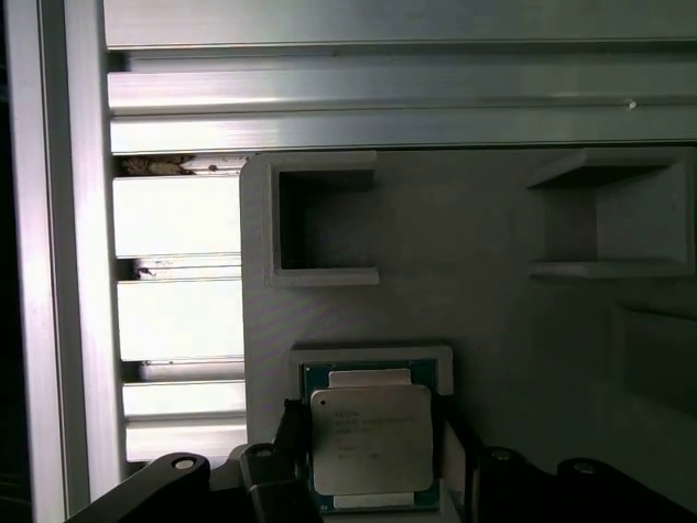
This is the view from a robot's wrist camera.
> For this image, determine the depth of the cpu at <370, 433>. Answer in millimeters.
150 mm.
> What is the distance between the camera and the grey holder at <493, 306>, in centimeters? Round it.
16 cm.
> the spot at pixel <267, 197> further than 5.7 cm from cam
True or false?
True.
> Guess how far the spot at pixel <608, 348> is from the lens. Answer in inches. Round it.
7 in.
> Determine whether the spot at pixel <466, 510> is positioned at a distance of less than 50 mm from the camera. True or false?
False.
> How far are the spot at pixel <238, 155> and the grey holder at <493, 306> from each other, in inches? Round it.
4 in.
